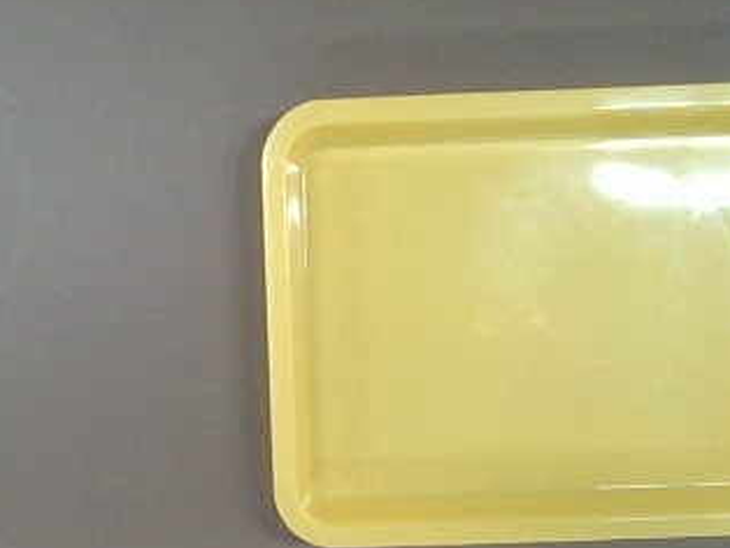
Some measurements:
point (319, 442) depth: 55.8cm
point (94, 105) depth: 54.5cm
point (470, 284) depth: 56.9cm
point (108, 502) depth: 54.3cm
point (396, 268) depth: 56.4cm
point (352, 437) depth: 56.1cm
